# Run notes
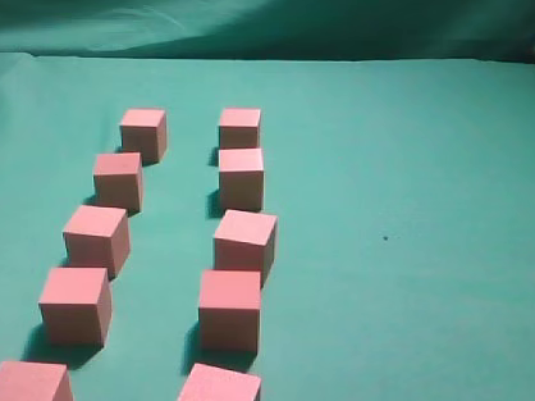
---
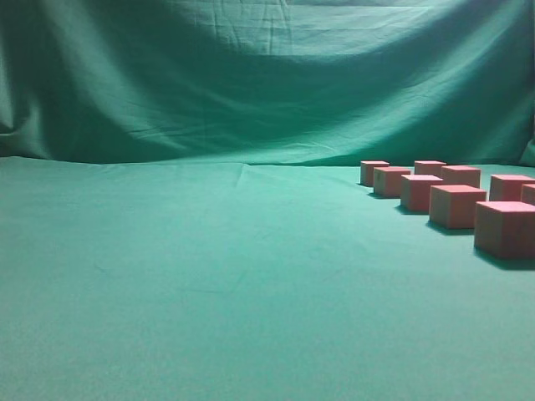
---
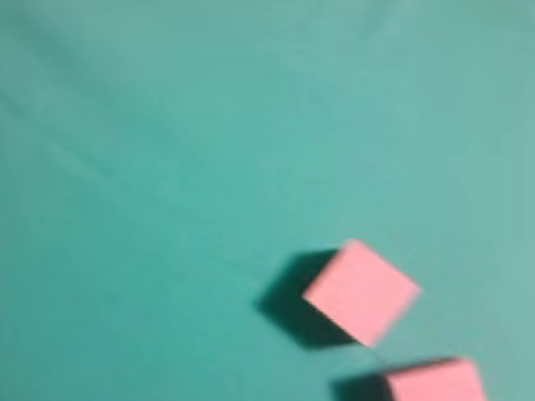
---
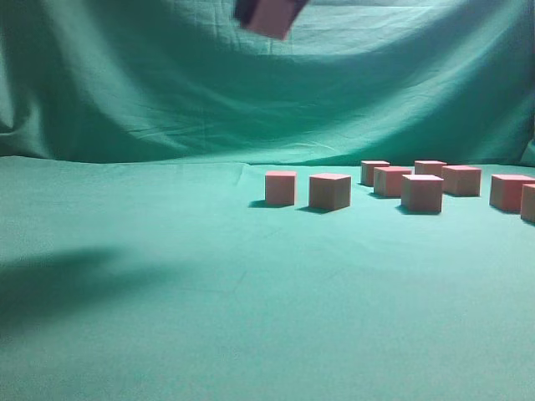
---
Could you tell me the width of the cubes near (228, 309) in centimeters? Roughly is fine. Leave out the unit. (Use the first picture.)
3
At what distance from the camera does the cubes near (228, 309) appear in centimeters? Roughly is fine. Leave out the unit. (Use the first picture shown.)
30
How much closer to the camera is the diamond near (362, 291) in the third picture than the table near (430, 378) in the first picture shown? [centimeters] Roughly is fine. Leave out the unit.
6
